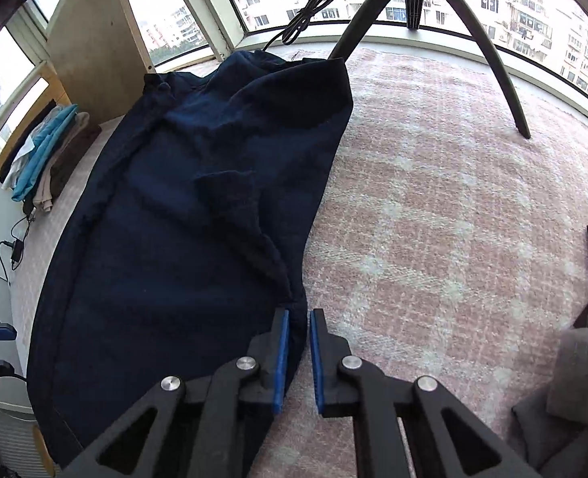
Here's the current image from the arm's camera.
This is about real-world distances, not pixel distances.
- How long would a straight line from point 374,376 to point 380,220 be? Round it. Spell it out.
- Eleven centimetres
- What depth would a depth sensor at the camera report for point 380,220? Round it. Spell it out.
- Sixteen centimetres
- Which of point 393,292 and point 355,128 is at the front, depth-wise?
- Point 393,292
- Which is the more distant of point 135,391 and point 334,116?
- Point 334,116
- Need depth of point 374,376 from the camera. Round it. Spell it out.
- Seven centimetres
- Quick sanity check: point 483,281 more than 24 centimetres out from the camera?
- No
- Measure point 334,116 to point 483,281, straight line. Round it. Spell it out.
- Eighteen centimetres
